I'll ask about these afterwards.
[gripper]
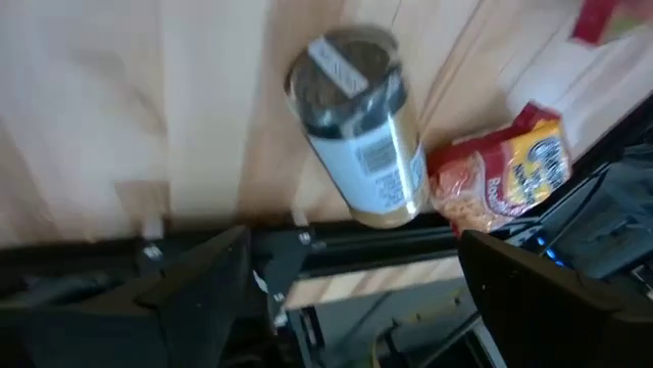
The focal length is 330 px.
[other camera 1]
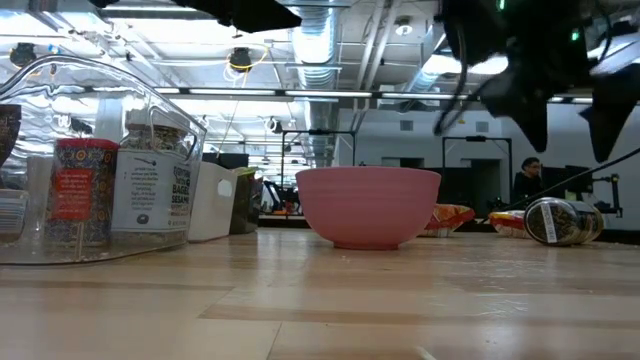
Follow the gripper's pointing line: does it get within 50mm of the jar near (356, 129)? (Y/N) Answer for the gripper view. Y.
